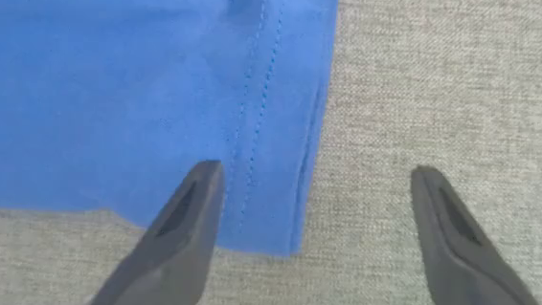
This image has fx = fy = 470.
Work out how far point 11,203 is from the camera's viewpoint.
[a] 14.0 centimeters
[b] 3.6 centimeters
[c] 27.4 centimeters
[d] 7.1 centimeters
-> [a] 14.0 centimeters
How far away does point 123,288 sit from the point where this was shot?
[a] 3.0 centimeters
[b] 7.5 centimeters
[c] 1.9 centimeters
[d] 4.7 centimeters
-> [b] 7.5 centimeters
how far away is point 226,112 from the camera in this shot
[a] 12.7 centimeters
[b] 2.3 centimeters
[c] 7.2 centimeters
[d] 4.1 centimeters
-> [a] 12.7 centimeters
